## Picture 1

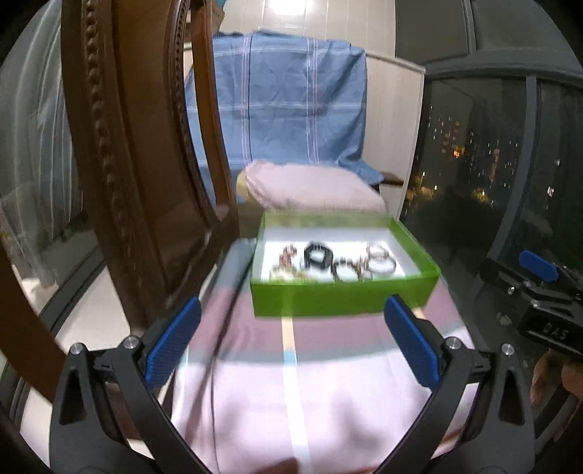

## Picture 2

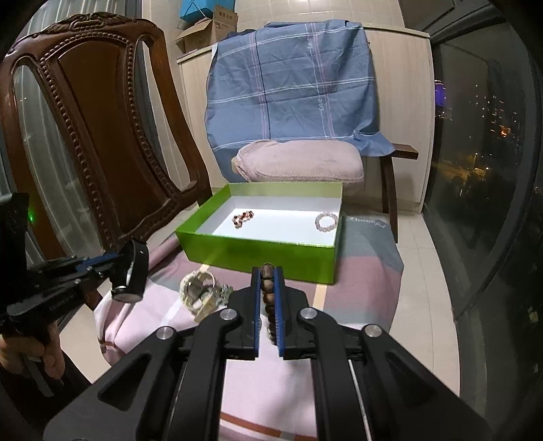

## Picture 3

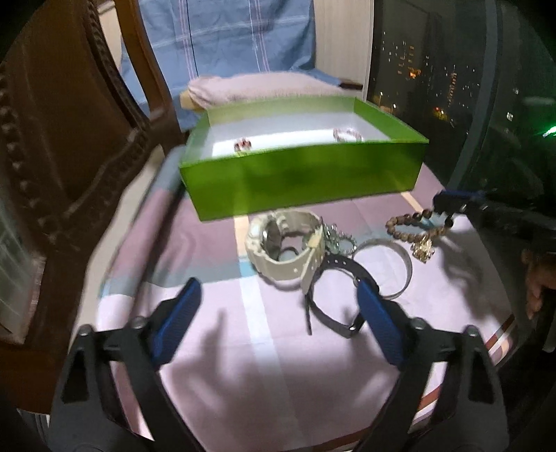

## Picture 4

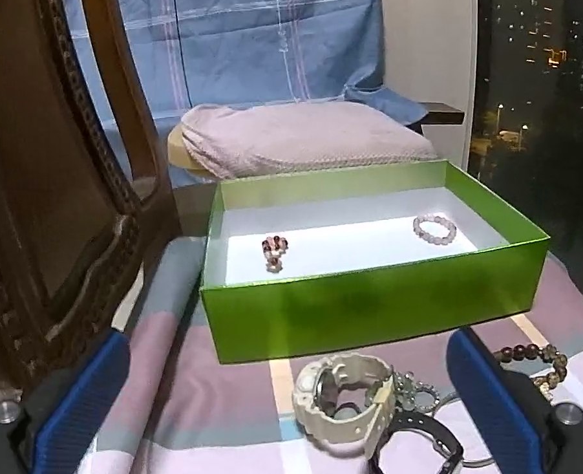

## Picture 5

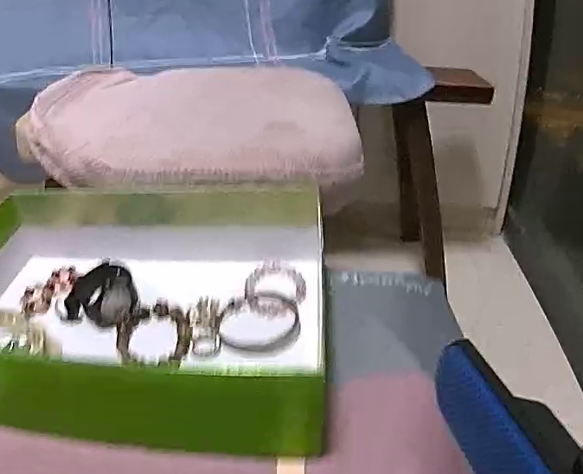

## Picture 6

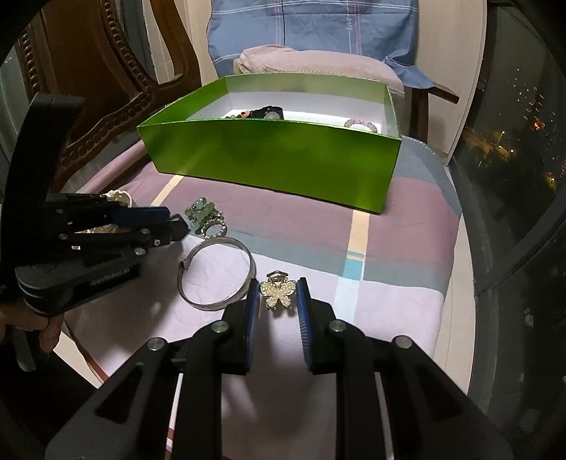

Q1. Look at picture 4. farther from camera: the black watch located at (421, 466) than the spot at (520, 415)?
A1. Yes

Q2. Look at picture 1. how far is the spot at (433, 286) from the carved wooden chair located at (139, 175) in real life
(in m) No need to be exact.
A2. A string stretched from the carved wooden chair located at (139, 175) to the spot at (433, 286) would measure 0.38 m.

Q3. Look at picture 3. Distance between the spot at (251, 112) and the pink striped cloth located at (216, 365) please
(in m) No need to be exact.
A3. From the spot at (251, 112) to the pink striped cloth located at (216, 365) it is 0.35 m.

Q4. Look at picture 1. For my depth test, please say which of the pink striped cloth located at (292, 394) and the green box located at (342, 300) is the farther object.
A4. For the pink striped cloth located at (292, 394) versus the green box located at (342, 300), the deeper object is the green box.

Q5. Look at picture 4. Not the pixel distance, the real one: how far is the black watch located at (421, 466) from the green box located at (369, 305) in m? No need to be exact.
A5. Between the black watch located at (421, 466) and the green box located at (369, 305), the distance is 0.12 m.

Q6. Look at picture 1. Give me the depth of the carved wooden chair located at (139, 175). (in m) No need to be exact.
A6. Seen from the camera, the carved wooden chair located at (139, 175) lies at a depth of 0.15 m.

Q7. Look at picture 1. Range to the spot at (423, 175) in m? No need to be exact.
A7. Relative to the camera, the spot at (423, 175) sits at a depth of 1.09 m.

